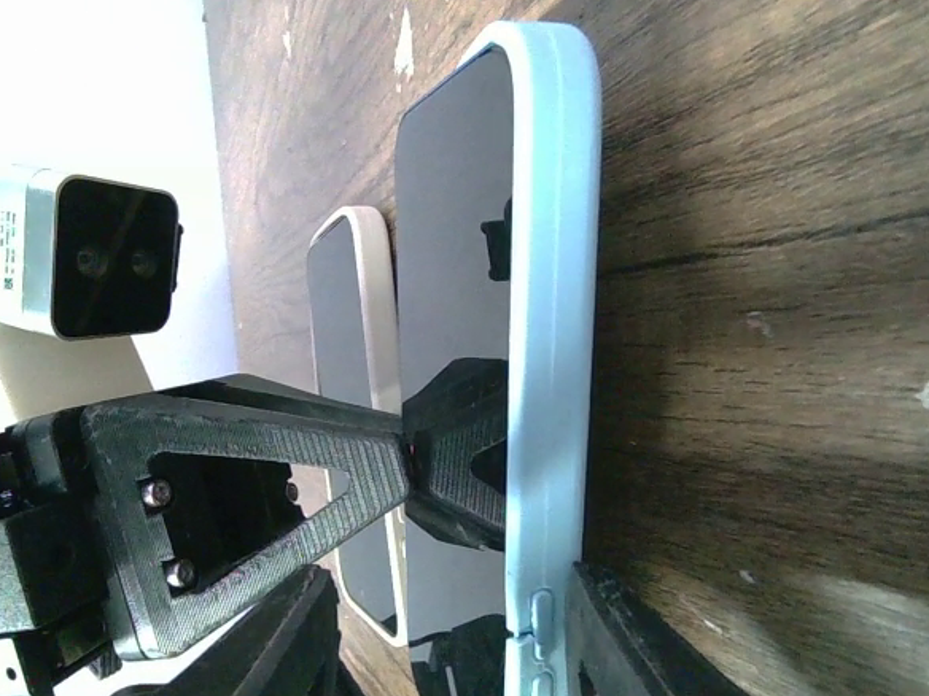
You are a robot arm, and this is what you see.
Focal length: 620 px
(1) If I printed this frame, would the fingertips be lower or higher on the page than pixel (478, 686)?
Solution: Higher.
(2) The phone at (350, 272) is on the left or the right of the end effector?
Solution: Left.
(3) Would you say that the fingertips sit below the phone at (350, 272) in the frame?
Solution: Yes.
